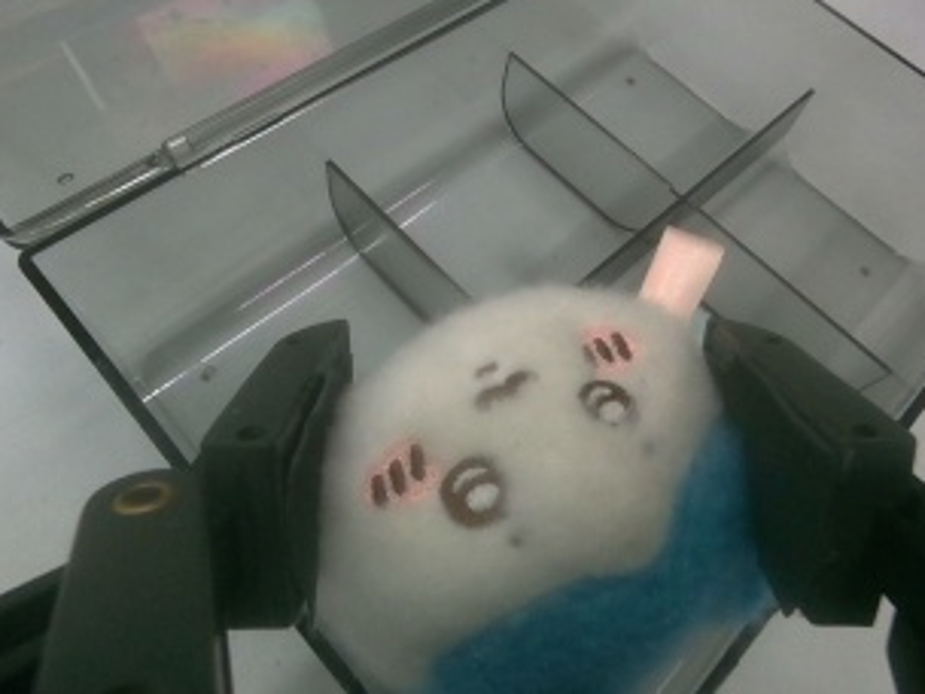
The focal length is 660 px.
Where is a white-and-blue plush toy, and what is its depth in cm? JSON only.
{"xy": [537, 546], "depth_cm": 6.6}
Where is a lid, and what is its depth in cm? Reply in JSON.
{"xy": [83, 74], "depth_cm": 18.4}
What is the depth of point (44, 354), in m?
0.147
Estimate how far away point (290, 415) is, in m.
0.072
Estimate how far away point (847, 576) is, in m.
0.066
